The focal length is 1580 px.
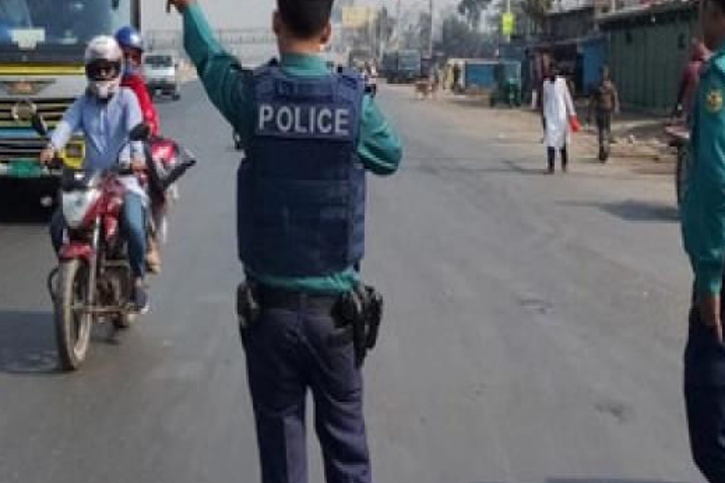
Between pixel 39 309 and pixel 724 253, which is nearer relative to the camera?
pixel 724 253

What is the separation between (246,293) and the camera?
170 inches

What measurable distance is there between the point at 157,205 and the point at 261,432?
5451mm

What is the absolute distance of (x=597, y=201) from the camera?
64.2 feet

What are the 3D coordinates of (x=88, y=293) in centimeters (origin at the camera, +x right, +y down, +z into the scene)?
(-150, 29, 856)

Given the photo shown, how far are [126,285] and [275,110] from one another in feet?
16.7

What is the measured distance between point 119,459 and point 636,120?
3996cm

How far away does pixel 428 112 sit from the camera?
52.8 m

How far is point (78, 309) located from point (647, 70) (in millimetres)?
43008

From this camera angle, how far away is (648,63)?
49604 mm

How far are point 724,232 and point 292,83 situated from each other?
1.23 m

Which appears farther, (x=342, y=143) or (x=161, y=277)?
(x=161, y=277)

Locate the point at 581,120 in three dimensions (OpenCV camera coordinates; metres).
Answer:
(6.19, -3.44, 45.76)

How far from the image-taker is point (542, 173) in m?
24.4

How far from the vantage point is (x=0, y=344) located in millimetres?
8981

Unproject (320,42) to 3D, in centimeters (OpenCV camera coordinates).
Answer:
(-12, -54, 431)

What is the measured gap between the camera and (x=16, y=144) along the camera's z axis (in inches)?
602

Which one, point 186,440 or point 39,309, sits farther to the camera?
point 39,309

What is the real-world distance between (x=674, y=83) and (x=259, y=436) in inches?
1701

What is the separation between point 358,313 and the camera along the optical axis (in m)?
4.25

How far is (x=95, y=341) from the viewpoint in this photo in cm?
918

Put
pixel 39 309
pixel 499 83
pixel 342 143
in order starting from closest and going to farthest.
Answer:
pixel 342 143 < pixel 39 309 < pixel 499 83

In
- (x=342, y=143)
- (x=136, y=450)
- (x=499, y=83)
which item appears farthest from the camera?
(x=499, y=83)
